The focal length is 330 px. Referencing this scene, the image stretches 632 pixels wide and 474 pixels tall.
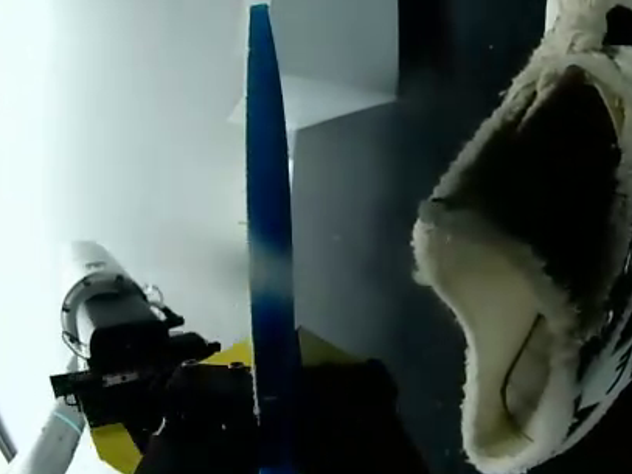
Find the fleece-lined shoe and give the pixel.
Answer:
[562, 235]

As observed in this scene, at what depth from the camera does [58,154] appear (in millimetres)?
624

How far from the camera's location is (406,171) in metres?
0.299

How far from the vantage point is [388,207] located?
0.328m

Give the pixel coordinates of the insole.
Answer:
[256, 205]

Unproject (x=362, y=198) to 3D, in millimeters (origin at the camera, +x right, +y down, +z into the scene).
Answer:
(55, -45, 380)

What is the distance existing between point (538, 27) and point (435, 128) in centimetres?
12.8

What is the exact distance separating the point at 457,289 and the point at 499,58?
17.1 cm

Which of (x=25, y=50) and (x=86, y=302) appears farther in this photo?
(x=25, y=50)

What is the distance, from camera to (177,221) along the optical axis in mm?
777

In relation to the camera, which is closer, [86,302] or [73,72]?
[86,302]

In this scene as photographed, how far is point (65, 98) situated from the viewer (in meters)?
0.594

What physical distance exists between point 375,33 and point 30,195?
88.6cm

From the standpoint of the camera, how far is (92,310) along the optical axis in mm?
212

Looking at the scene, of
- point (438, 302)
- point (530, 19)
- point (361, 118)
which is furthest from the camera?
point (361, 118)

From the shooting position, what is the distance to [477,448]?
0.443ft

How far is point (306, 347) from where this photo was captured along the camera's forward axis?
3.97 inches

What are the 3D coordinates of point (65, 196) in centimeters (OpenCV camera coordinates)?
(-63.7, -9.5, 65.9)

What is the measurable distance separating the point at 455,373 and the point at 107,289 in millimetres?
300
